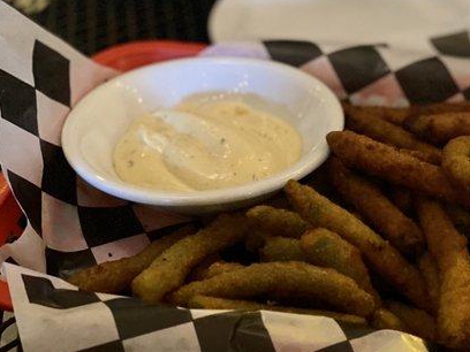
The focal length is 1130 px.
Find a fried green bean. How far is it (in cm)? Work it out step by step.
Position in the image: (282, 287)
Edge pixels: (174, 291), (372, 298)
Span in the image = √((372 - 174)² + (298 - 291)²) = 198 px
Physical span ≈ 6.1 cm
Depth = focal length × physical span / span in the image = 1130 × 6.1 / 198 = 34.8 cm
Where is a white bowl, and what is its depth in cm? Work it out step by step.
Position in the image: (172, 90)
Edge pixels: (61, 136), (340, 108)
Span in the image = √((340 - 61)² + (136 - 108)²) = 280 px
Physical span ≈ 10.9 cm
Depth = focal length × physical span / span in the image = 1130 × 10.9 / 280 = 44.0 cm
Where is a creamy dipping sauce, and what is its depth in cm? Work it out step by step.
Position in the image: (204, 147)
Edge pixels: (114, 154), (298, 138)
Span in the image = √((298 - 114)² + (154 - 138)²) = 185 px
Physical span ≈ 6.8 cm
Depth = focal length × physical span / span in the image = 1130 × 6.8 / 185 = 41.5 cm
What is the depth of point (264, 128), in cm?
43.7
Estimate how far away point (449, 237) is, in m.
0.355
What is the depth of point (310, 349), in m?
0.331
